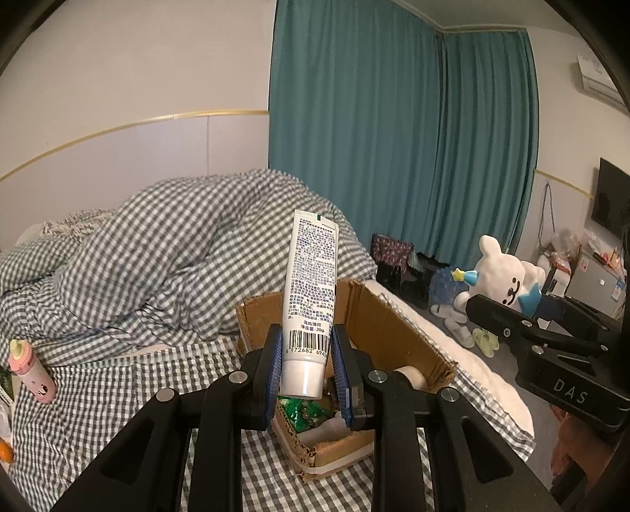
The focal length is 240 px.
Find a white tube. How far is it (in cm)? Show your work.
Location: (311, 269)
Opposite edges: (283, 302), (334, 306)
Apparent span = √((334 − 283)² + (306 − 302)²) = 51 px
Actual span ≈ 2.7 cm
Depth = focal length × actual span / apparent span = 240 × 2.7 / 51 = 12.7 cm
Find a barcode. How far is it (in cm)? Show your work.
Location: (298, 338)
Opposite edges: (289, 338), (328, 342)
Apparent span = √((328 − 289)² + (342 − 338)²) = 39 px
Actual span ≈ 1.9 cm
Depth = focal length × actual span / apparent span = 240 × 1.9 / 39 = 11.7 cm
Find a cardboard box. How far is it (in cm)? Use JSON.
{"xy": [375, 327], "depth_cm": 41.9}
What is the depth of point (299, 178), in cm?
141.8
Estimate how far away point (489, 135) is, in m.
1.31
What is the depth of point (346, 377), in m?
0.08
